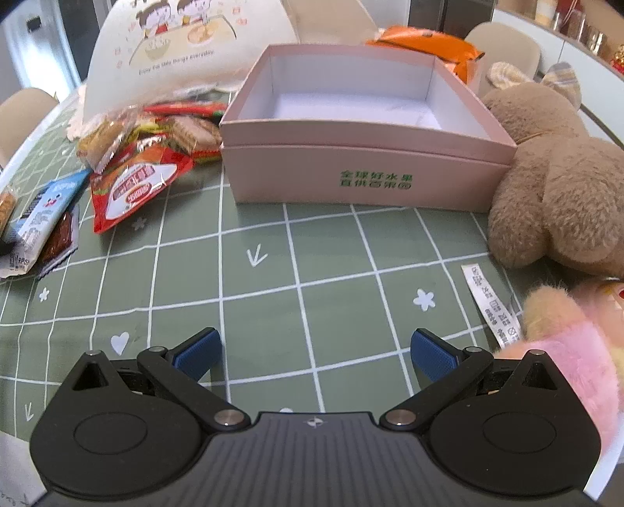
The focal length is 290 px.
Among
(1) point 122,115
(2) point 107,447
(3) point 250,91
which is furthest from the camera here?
(1) point 122,115

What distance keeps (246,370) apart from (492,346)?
0.142m

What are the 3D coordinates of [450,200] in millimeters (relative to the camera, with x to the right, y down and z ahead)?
(101, -46, 197)

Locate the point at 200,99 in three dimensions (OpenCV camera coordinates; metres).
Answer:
(-0.148, -0.210, 0.311)

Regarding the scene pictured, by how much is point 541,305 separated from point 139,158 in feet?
1.036

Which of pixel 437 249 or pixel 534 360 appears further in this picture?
pixel 437 249

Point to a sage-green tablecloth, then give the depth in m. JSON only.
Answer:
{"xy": [332, 250], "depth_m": 0.182}

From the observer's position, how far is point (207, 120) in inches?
9.66

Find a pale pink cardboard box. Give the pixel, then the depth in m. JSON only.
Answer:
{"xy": [363, 172], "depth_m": 0.182}

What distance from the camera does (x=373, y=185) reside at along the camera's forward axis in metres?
0.190

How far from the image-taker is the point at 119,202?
186 millimetres

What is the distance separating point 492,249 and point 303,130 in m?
0.147

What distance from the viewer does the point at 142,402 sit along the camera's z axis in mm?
52

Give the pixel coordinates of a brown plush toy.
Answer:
(562, 187)

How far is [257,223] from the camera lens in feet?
0.638

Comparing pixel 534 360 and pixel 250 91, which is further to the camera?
pixel 250 91

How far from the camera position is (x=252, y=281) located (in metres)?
0.170

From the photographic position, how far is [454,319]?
15.6 cm

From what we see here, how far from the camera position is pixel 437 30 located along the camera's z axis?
1.134 metres

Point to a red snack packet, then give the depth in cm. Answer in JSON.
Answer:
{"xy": [133, 191], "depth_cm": 19.0}

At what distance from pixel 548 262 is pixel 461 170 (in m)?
0.106
